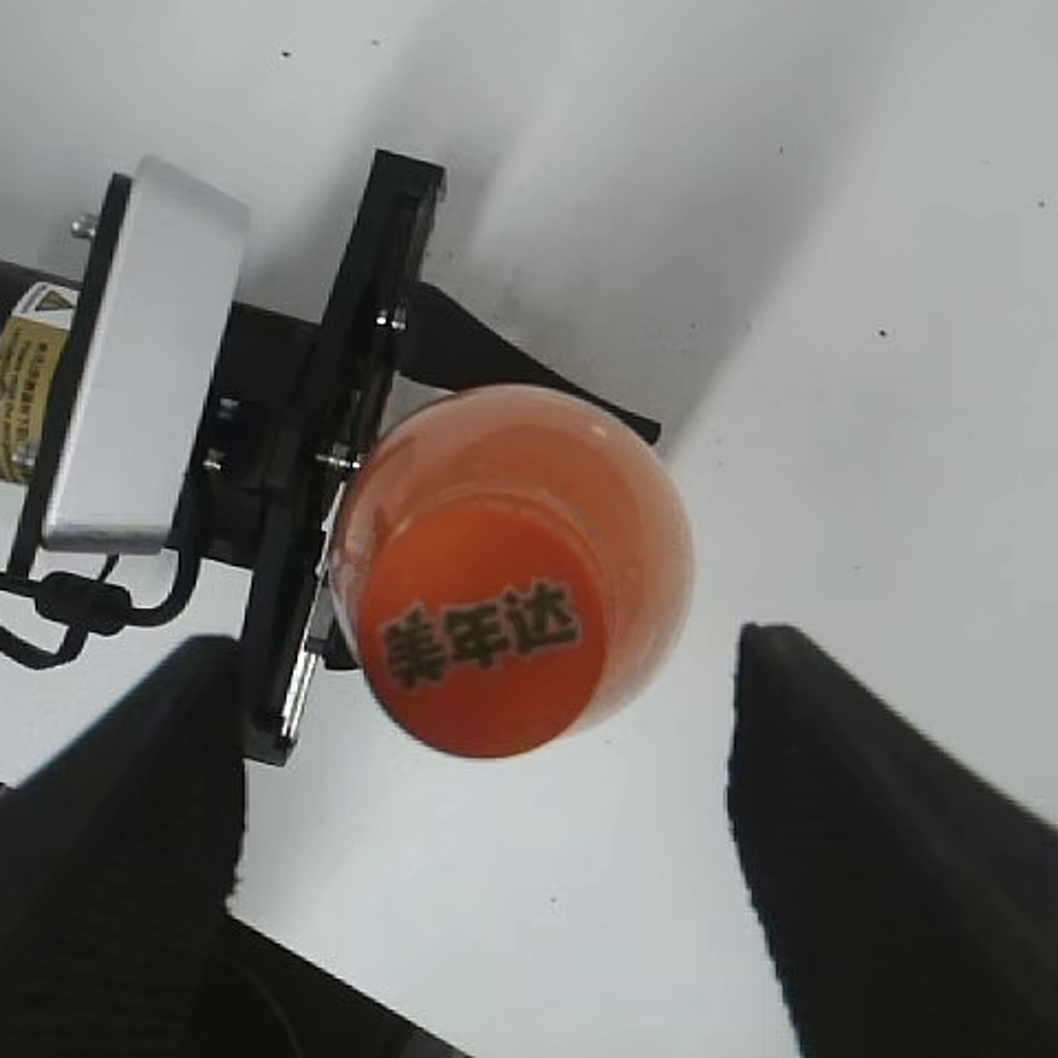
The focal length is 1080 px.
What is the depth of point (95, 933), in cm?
8.0
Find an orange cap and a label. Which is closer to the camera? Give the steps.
Orange cap: pixel (483, 629), depth ≈ 11.4 cm
Label: pixel (18, 380), depth ≈ 25.6 cm
Compare the depths: 11.4 < 25.6
Closer to the camera: orange cap
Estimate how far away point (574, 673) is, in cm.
11.4
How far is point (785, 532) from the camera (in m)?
0.35
